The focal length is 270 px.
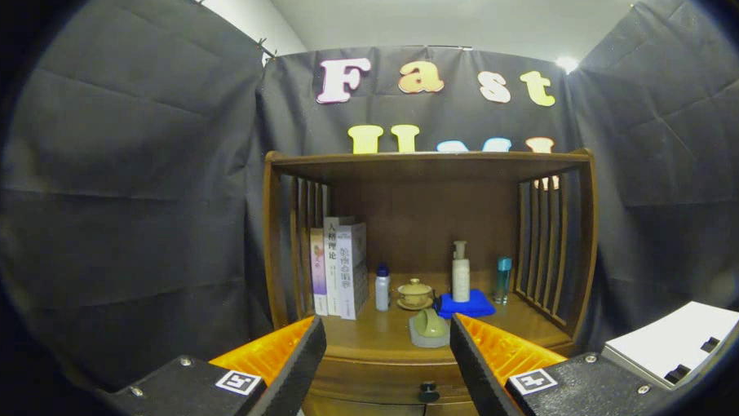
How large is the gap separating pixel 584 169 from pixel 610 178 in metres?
0.962

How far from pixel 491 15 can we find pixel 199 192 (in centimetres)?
252.9

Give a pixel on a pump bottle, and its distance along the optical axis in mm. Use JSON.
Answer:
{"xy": [460, 272], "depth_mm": 609}

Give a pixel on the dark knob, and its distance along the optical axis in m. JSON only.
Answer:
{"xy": [428, 392], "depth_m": 0.354}

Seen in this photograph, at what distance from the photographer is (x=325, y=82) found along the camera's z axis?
1230 mm

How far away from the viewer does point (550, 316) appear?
429 mm

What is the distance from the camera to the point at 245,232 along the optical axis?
3.269 ft

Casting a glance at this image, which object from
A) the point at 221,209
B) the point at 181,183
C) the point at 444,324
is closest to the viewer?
the point at 444,324

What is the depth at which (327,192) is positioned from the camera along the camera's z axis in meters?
0.712

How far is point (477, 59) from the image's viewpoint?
119.8 centimetres

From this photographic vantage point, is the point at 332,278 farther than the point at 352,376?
Yes

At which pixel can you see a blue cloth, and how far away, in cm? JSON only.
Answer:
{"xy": [469, 308], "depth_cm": 54.6}

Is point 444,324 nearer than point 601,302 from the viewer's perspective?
Yes

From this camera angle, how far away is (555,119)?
1.113m

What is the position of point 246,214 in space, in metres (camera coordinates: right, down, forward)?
(-0.499, 0.029, 1.005)

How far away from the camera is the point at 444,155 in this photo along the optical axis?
367 millimetres

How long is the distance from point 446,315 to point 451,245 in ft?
0.752

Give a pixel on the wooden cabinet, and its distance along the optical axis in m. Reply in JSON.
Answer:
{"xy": [379, 335], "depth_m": 0.476}

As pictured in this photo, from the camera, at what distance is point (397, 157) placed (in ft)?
1.239

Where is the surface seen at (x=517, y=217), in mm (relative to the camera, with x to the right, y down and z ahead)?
(410, 31, 662)

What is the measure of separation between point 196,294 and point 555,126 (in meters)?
1.864
